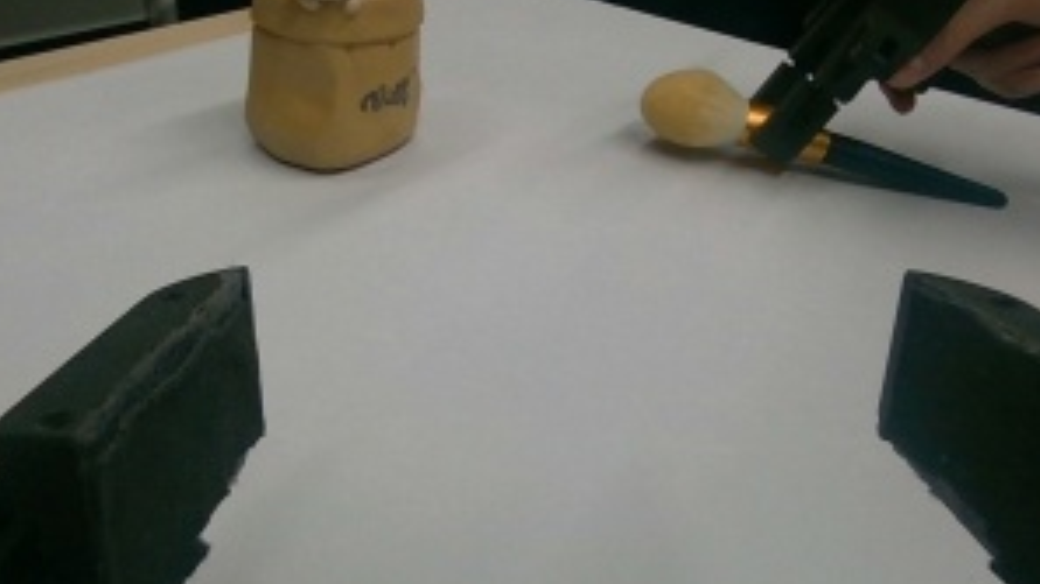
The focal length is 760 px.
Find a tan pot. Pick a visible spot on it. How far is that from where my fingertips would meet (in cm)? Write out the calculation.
Where the fingertips would meet: at (569, 309), depth ~ 11.4 cm
Tan pot: at (334, 78), depth ~ 32.8 cm
Forward = object depth - fingertip depth = 32.8 - 11.4 = 21.4 cm
Right of the fingertips ~ -8.3 cm
Down from the fingertips ~ -8.6 cm
Distance = sqrt(forward**2 + right**2 + down**2) = sqrt(21.4**2 + (-8.3)**2 + (-8.6)**2) = 24.5 cm
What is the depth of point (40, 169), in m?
0.326
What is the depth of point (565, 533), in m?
0.202
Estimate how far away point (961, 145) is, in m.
0.467
